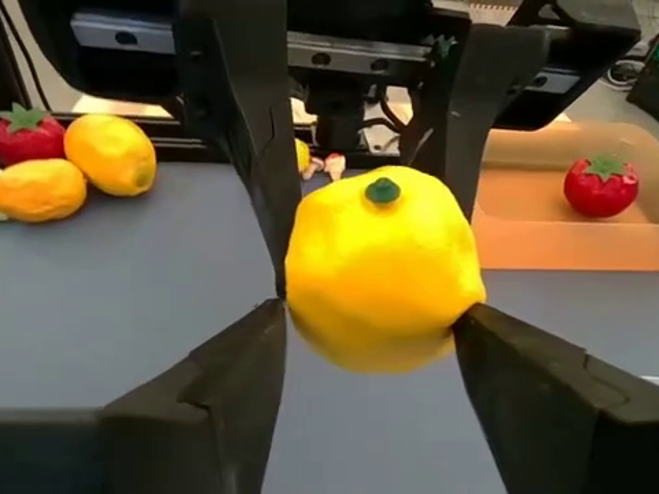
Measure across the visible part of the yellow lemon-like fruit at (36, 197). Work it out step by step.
Actual span ≈ 5.4 cm
Edges: (36, 161), (36, 221)
Span in the image = 221 − 161 = 60 px
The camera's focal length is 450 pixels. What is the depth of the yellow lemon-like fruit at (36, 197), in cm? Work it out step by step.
Depth = focal length × actual span / span in the image = 450 × 5.4 / 60 = 40.5 cm
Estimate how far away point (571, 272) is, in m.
0.452
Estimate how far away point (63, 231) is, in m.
0.414
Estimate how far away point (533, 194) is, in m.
0.543
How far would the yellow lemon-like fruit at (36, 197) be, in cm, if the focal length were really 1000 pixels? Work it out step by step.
Depth = focal length × actual span / span in the image = 1000 × 5.4 / 60 = 90.0 cm
